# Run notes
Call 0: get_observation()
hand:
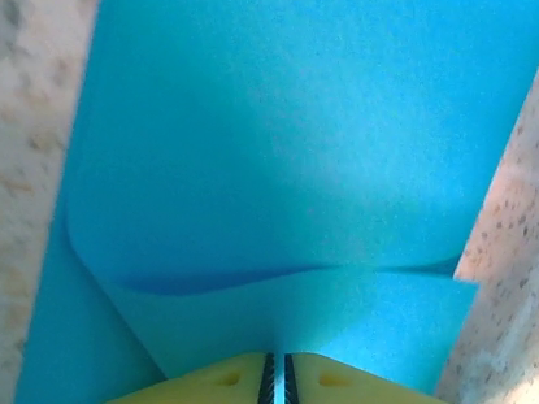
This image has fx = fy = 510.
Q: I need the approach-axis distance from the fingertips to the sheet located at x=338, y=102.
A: 14 millimetres
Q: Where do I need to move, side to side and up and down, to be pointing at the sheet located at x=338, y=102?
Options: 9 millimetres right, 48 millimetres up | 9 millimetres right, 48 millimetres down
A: 9 millimetres right, 48 millimetres up
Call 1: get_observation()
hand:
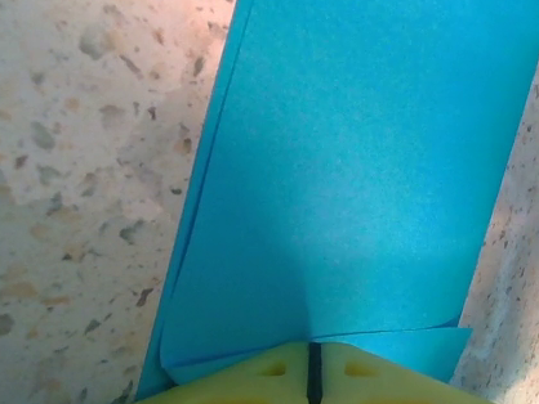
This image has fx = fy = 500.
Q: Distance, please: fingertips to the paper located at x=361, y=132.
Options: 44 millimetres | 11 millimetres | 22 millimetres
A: 44 millimetres
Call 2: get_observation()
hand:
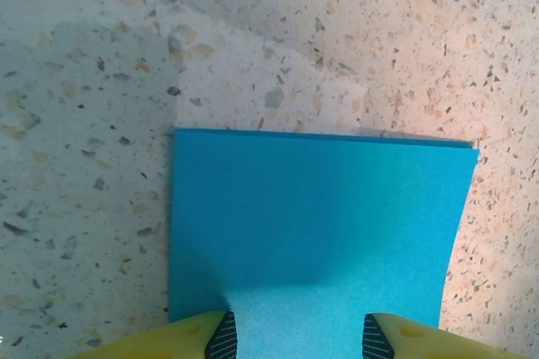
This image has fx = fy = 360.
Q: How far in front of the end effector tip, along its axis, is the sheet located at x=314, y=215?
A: 15 millimetres
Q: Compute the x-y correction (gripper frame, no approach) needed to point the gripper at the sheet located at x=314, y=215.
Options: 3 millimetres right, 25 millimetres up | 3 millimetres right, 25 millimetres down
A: 3 millimetres right, 25 millimetres up
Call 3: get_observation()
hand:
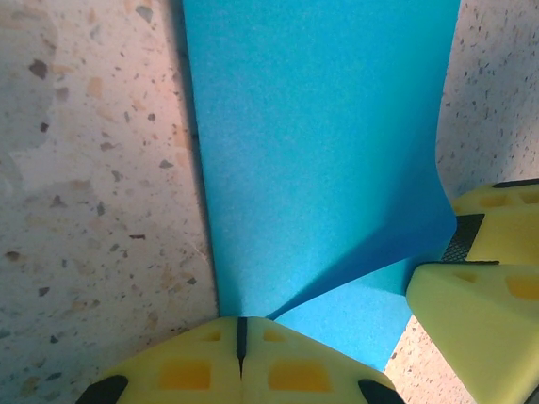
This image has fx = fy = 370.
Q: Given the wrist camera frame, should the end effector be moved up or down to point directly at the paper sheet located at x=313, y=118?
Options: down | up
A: up
